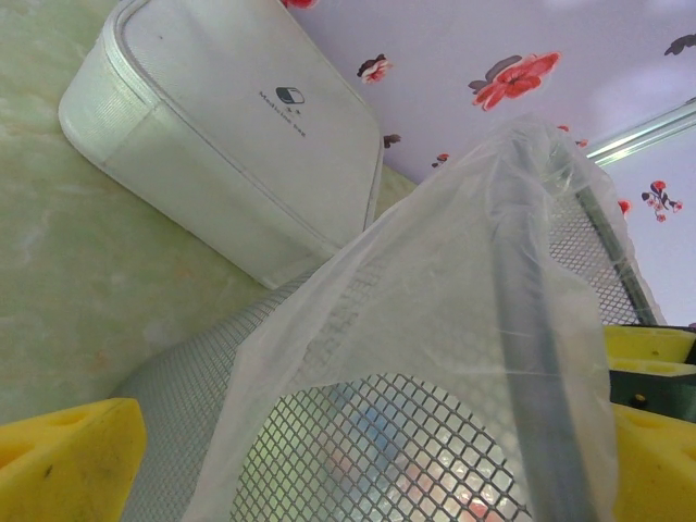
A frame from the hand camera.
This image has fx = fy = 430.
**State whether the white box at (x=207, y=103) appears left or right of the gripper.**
left

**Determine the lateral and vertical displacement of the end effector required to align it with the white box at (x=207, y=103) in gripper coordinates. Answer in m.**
left: 0.106 meters, up: 0.023 meters

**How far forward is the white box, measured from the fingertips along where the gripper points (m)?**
0.246 meters

